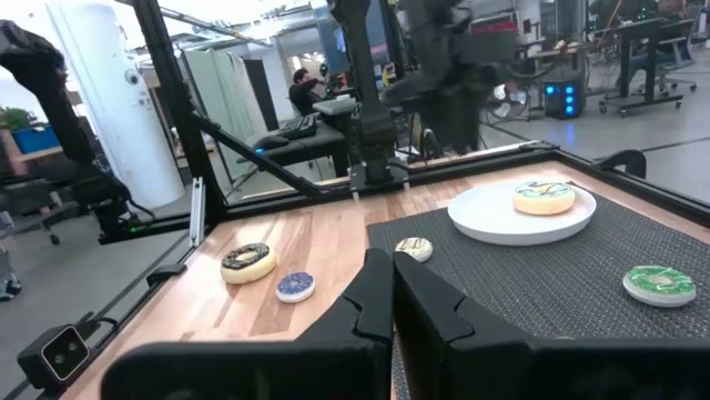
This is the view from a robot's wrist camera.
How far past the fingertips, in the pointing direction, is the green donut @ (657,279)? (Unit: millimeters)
The axial distance from the jaws to the green donut @ (657,279) is 184 mm.

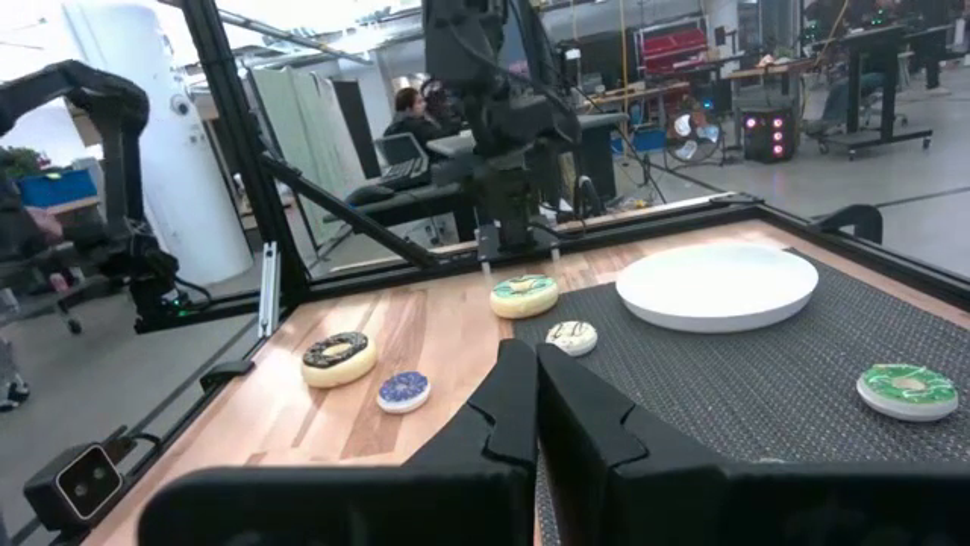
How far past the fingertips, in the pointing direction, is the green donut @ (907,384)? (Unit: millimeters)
The axial distance from the jaws to the green donut @ (907,384) is 179 mm.

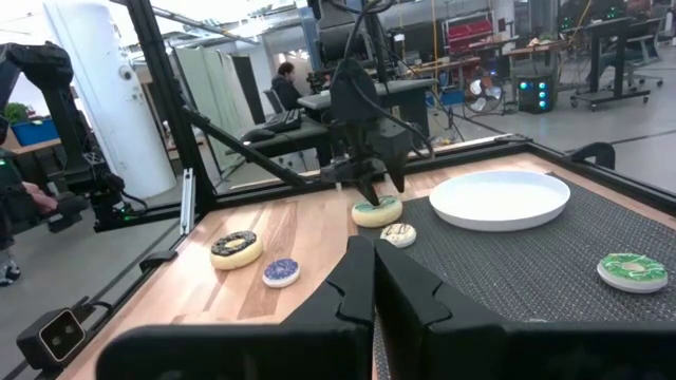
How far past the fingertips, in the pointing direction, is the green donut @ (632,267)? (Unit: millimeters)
The axial distance from the jaws to the green donut @ (632,267) is 179 mm.

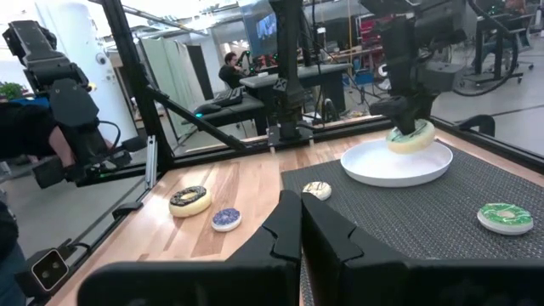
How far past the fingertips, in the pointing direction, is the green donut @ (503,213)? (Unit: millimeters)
The axial distance from the jaws to the green donut @ (503,213) is 184 mm.

